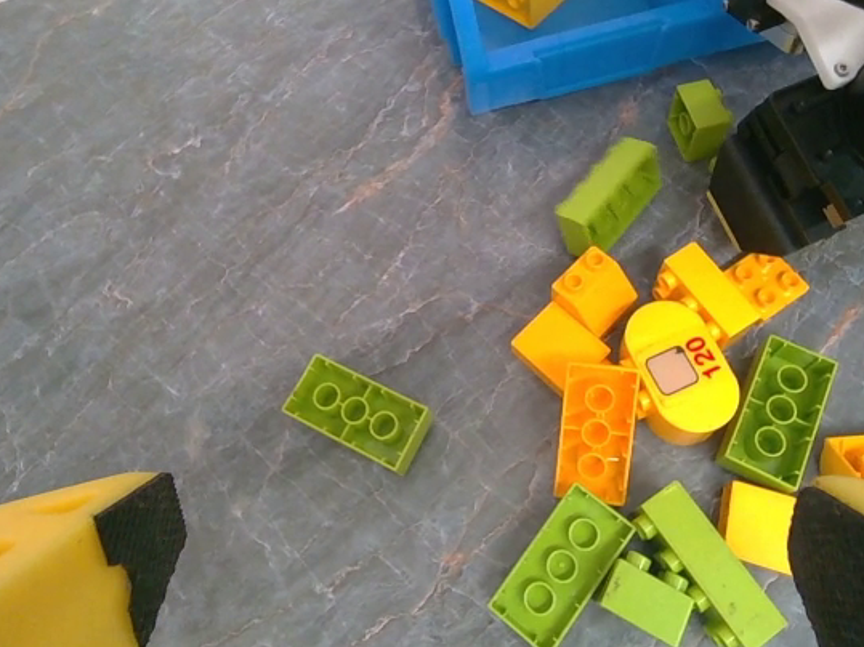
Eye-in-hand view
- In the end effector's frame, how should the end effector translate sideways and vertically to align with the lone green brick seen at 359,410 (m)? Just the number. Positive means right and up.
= [-0.061, -0.121]
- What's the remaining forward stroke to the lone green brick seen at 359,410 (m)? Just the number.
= 0.174
